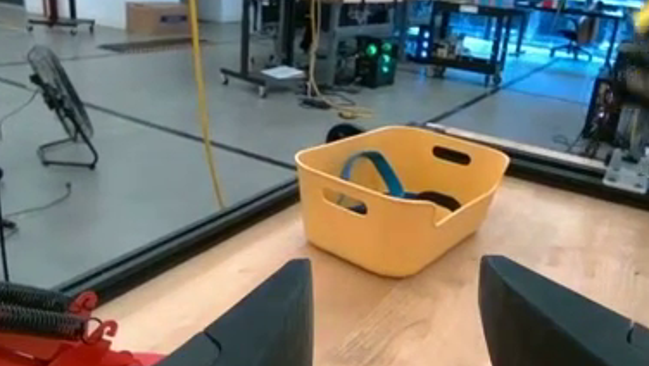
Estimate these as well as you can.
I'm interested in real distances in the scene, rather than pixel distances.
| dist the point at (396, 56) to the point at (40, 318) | 506.7 cm |
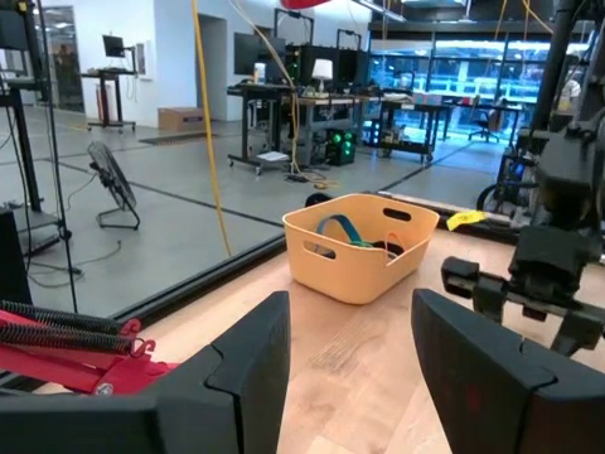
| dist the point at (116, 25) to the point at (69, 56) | 73.9 cm |
